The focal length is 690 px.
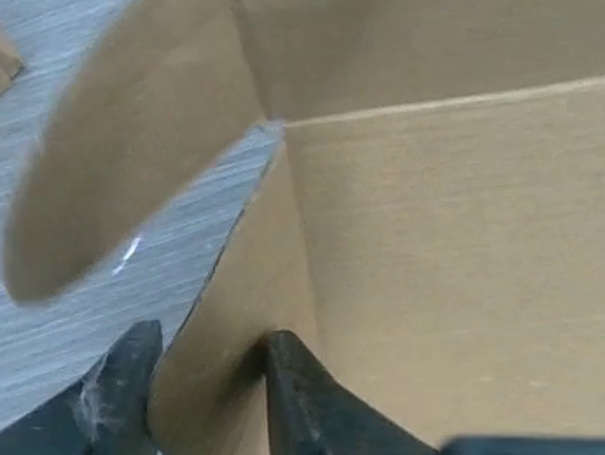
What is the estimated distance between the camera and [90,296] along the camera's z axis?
0.338 meters

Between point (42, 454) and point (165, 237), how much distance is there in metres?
0.275

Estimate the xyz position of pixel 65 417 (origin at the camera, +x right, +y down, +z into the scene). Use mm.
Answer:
(-32, 26, 89)

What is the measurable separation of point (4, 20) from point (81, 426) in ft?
1.153

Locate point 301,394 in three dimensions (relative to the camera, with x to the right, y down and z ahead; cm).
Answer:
(0.0, 2.5, 10.2)

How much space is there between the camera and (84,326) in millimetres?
334

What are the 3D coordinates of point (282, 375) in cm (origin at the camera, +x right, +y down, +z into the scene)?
(-0.3, 2.4, 11.1)

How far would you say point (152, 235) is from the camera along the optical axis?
0.347 m

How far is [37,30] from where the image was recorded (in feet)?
1.223

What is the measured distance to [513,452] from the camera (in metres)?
0.036

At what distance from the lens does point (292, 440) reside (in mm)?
88

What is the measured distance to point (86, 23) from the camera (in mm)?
374

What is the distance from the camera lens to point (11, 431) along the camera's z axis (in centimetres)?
8.3

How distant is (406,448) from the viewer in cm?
8.3
